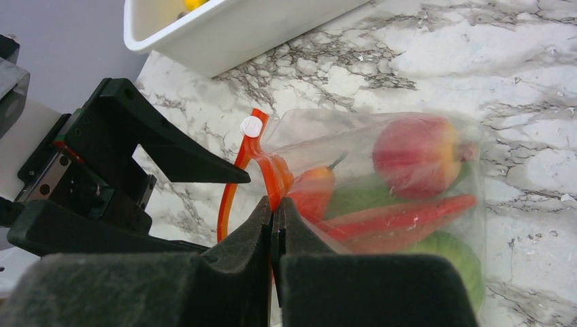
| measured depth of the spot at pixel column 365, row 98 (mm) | 398 |
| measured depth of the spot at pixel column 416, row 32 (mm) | 387 |
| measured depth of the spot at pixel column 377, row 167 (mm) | 332 |
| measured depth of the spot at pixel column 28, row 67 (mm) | 517 |
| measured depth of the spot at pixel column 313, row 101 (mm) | 431 |
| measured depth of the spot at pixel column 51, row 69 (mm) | 542 |
